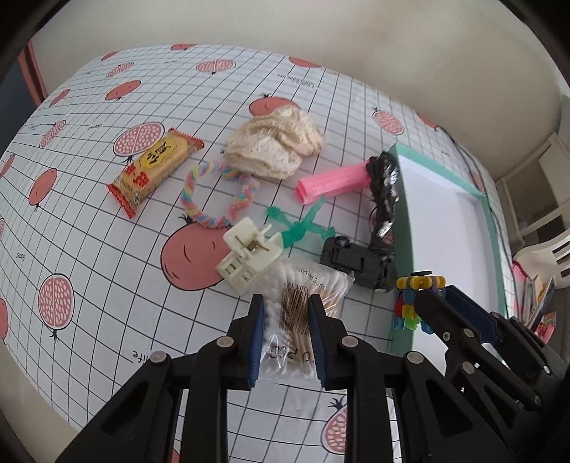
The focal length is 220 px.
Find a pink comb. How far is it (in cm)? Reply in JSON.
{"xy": [345, 179], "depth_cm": 20.4}
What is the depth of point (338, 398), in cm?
15.7
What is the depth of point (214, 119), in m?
0.234
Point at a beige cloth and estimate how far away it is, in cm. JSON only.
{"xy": [270, 145], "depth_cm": 17.5}
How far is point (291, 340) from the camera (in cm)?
11.7
